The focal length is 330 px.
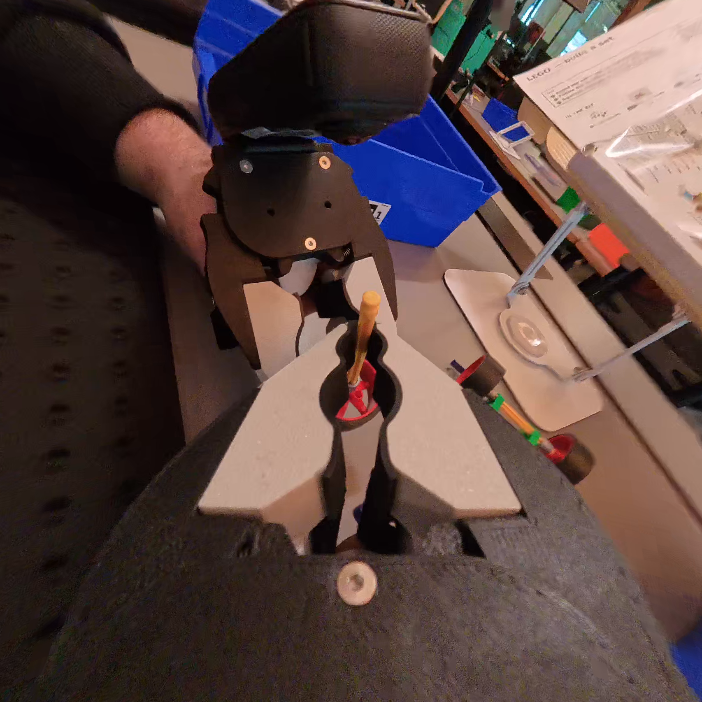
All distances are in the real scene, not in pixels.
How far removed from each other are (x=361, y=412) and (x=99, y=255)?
186 millimetres

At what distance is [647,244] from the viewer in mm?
269

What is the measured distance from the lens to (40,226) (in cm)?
20.2

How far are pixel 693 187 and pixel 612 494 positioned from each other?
290mm

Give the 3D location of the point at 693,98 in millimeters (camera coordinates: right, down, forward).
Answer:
(320, -236, 303)

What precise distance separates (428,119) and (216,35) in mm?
270

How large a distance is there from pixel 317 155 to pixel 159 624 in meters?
0.182

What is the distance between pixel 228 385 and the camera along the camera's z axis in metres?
0.219

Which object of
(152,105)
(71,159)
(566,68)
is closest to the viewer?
(152,105)

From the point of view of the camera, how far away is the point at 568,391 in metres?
0.391

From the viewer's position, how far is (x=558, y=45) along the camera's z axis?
16.147 feet

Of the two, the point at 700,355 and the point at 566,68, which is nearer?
the point at 566,68

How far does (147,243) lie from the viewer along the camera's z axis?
23.5cm

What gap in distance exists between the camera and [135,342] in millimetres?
191

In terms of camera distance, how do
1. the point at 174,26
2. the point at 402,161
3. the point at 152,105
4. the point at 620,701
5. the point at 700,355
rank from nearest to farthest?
the point at 620,701, the point at 152,105, the point at 402,161, the point at 174,26, the point at 700,355

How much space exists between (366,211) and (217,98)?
0.083 metres

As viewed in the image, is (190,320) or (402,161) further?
(402,161)

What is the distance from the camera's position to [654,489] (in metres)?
0.361

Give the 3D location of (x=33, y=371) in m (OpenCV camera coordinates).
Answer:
(-0.149, 0.010, 0.161)

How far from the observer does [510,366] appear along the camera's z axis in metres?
0.367

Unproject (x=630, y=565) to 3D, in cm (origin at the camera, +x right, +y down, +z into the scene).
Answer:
(24.7, 18.9, 28.2)

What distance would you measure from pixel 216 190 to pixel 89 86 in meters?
0.112

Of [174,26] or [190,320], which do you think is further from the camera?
[174,26]
